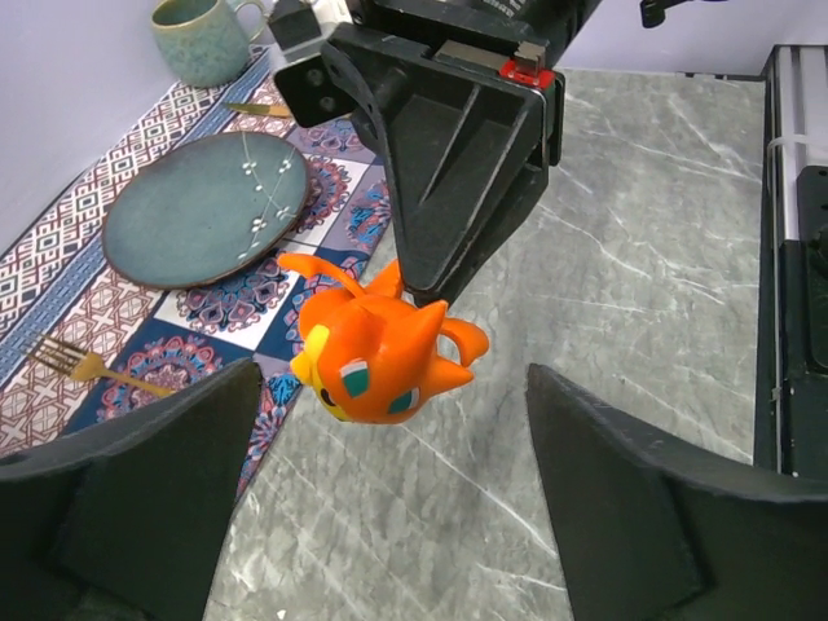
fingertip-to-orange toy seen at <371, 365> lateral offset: Left by 0.005 m.
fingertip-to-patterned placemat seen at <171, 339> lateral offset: Left by 0.207 m.
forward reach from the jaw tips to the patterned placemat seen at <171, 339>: 0.179 m.
